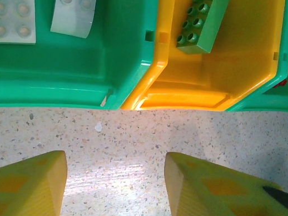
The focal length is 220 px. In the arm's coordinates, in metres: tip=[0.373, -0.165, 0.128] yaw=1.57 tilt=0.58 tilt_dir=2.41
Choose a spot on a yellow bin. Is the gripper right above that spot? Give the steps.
Yellow bin: at (179, 100)
Spot straight below the gripper: (65, 114)
Gap right in the picture: about 0.095 m
Gap up in the picture: about 0.014 m
Picture right, in the arm's axes = (cos(yaw), sin(yaw)) = (cos(1.57), sin(1.57)) = (0.001, 1.000)
Picture up, in the arm's axes = (-sin(yaw), cos(yaw)) = (-1.000, 0.001)
Move = gap right * picture right + gap up * picture up = 0.095 * (0.001, 1.000) + 0.014 * (-1.000, 0.001) = (-0.014, 0.095) m
New position = tip + move = (0.373, -0.165) + (-0.014, 0.095) = (0.359, -0.070) m
Length of the move = sqrt((-0.014)^2 + 0.095^2) = 0.096 m
Lined up (within 0.02 m)? 0.096 >= 0.02, so no
